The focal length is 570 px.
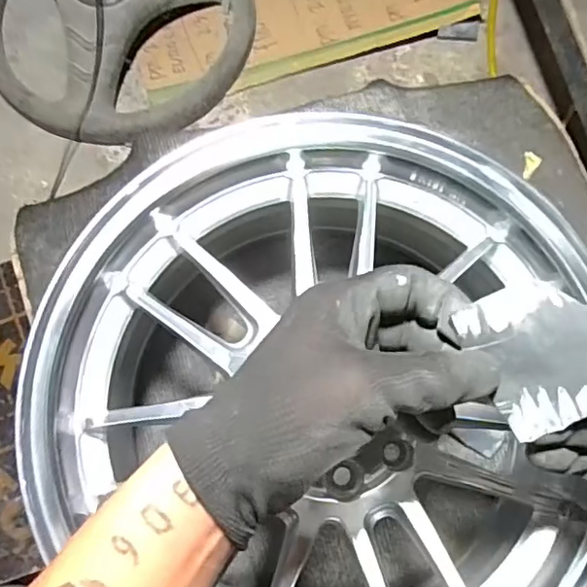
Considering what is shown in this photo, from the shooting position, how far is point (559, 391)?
24.0cm

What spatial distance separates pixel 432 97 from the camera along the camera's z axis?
2.245 feet

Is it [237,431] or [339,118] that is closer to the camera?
[237,431]

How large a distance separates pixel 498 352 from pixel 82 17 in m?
0.798

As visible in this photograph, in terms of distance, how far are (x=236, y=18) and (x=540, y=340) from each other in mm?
824

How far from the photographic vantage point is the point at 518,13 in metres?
0.915

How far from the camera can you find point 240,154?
441 millimetres

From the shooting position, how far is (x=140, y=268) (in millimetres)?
426

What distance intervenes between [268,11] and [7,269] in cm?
59.6

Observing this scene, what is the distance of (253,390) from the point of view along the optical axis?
0.227 meters

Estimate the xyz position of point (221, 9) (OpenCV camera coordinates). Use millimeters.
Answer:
(-112, -437, 944)

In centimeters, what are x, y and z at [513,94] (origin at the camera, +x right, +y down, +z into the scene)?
(25.5, -22.6, 68.2)

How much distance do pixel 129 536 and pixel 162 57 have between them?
844 mm

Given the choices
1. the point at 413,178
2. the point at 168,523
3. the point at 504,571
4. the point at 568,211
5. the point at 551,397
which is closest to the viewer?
the point at 168,523

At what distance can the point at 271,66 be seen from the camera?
91.9cm

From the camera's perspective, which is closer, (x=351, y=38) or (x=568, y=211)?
(x=568, y=211)

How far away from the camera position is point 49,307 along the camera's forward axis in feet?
1.253

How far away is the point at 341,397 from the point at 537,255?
264mm

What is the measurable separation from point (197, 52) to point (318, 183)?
0.577 m

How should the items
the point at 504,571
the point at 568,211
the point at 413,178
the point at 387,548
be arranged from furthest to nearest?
the point at 568,211 > the point at 387,548 > the point at 413,178 > the point at 504,571

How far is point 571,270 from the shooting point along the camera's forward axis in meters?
0.396

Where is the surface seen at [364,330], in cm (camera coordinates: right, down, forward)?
(3.2, 1.8, 25.2)

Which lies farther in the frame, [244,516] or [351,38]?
[351,38]
